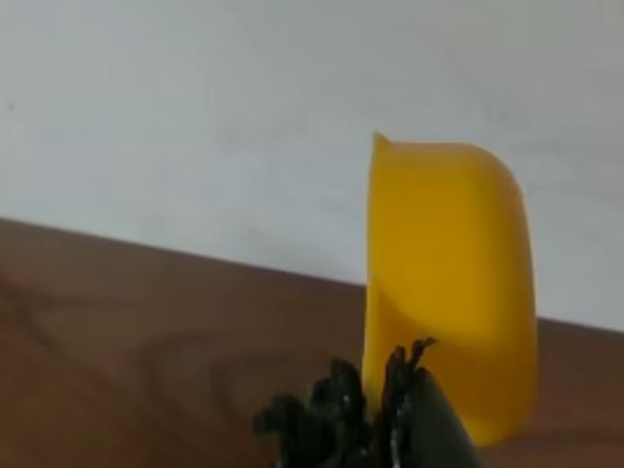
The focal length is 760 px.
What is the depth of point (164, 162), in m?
0.600
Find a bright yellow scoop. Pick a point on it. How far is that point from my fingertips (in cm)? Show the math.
Where the fingertips would meet: at (351, 444), depth ≈ 9.5 cm
Bright yellow scoop: at (449, 246), depth ≈ 11.8 cm
Forward = object depth - fingertip depth = 11.8 - 9.5 = 2.3 cm
Right of the fingertips ≈ 1.5 cm
Down from the fingertips ≈ -2.2 cm
Total distance = √(forward² + right² + down²) = √(2.3² + 1.5² + (-2.2)²) = 3.5 cm
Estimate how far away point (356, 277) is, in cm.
56.3
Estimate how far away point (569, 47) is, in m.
0.341
